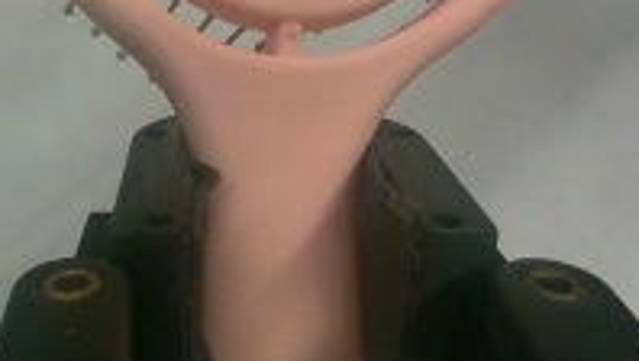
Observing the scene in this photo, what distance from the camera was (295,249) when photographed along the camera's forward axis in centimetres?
8.0

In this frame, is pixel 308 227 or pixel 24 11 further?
pixel 24 11

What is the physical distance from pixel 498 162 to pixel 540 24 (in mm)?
58

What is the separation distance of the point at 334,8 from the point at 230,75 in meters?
0.013

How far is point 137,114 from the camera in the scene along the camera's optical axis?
0.228 m

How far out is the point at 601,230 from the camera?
0.234 m

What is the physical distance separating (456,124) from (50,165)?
13.4 centimetres

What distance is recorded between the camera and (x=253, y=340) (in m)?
0.080

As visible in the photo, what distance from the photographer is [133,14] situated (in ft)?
0.226

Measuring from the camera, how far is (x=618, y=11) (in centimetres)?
26.8

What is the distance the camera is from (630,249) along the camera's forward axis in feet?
0.763

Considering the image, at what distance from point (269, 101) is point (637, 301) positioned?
7.30 inches

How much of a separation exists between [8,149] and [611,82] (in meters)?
0.204

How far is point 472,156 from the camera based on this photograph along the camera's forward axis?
0.237 metres

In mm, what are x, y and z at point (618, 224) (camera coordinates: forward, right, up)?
(235, 91, -13)

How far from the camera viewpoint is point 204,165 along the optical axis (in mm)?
77

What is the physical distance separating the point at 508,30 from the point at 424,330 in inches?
8.11

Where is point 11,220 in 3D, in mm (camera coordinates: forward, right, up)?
(208, -96, -13)

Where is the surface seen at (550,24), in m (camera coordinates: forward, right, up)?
(0.262, 0.080, 0.056)
